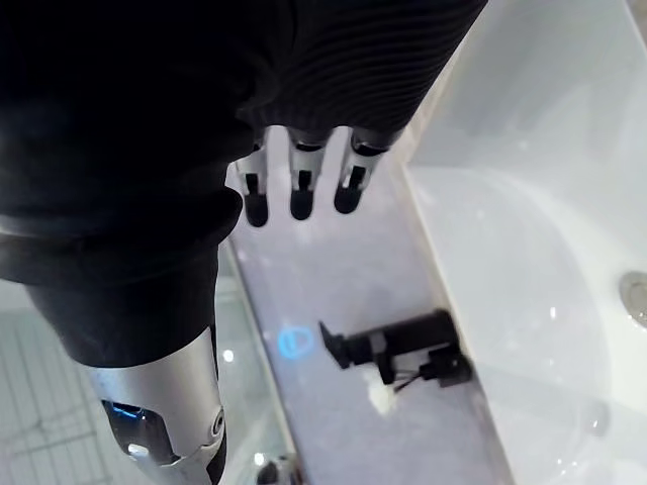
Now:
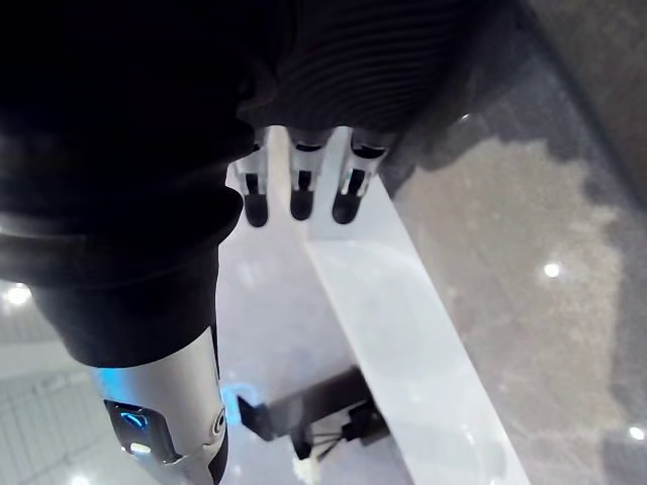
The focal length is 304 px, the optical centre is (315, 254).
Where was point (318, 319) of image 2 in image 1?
[402, 260]
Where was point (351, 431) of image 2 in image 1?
[429, 371]
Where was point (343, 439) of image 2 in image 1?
[420, 377]
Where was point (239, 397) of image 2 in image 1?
[321, 324]
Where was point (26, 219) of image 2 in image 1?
on the gripper
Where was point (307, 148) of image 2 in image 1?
on the gripper
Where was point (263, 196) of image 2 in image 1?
on the gripper
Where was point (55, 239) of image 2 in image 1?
on the gripper
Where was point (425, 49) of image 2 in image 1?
on the gripper
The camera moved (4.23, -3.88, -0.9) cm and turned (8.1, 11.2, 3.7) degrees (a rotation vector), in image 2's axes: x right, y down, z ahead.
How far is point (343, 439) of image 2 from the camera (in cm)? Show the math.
Same point in image 1: (420, 377)
Lens distortion: small
Corrected for the turn = (420, 377) rotated by (-8.1, -11.2, -3.7) degrees = (371, 417)
Disparity in x = 371 - 343 = 28 px
Pixels from centre = 371 - 315 = 56 px
Depth = (focal length × move right - pixels from centre × move ahead) / disparity = (304 × 4.23 - 56 × (-0.9)) / 28 = (1285.92 - (-50.4)) / 28 = 1336.32 / 28 = 47.7 cm
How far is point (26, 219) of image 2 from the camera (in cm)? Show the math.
Same point in image 1: it moves with the camera, so can't triangulate
Depth by eye ≈ 3.9 cm
